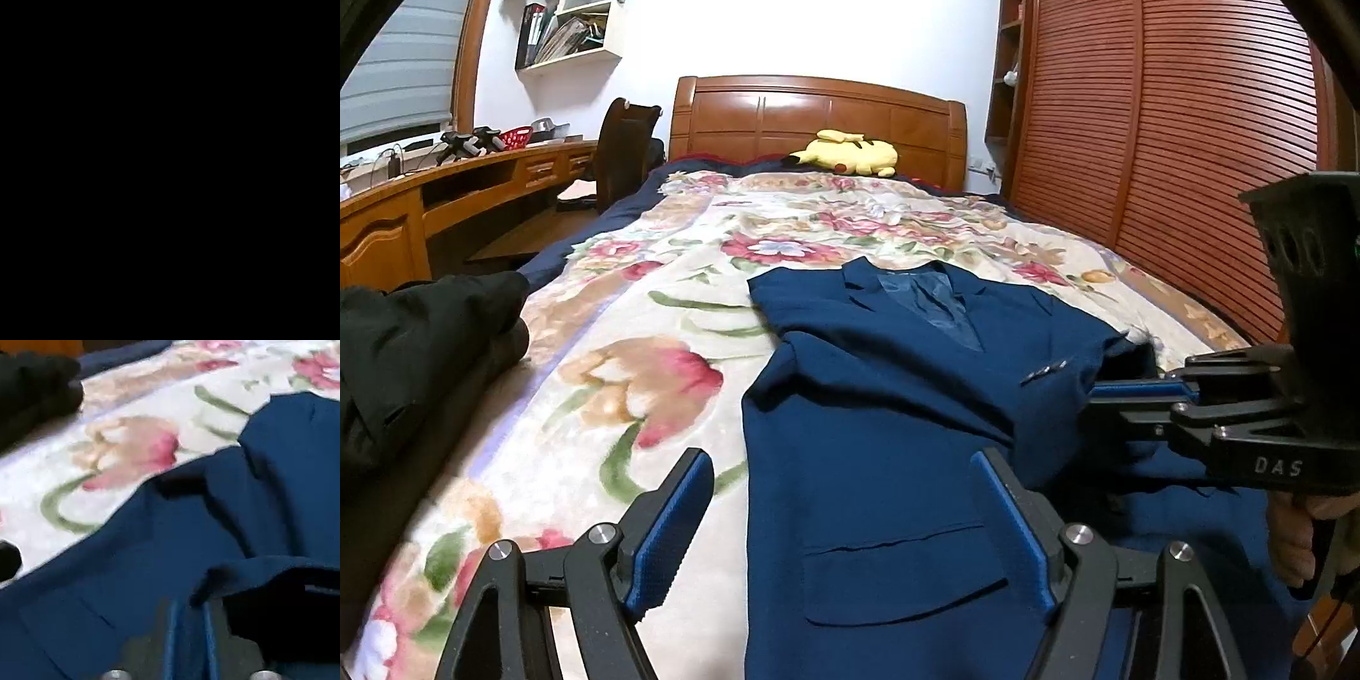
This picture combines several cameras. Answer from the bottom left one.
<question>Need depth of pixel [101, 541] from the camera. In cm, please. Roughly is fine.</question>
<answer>29cm.</answer>
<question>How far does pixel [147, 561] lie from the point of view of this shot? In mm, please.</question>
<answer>271mm.</answer>
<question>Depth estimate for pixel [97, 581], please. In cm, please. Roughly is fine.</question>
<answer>26cm.</answer>
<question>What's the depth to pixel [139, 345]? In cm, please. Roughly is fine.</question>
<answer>82cm.</answer>
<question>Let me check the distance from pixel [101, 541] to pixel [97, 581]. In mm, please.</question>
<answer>35mm.</answer>
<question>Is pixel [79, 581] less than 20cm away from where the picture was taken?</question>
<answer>Nope.</answer>
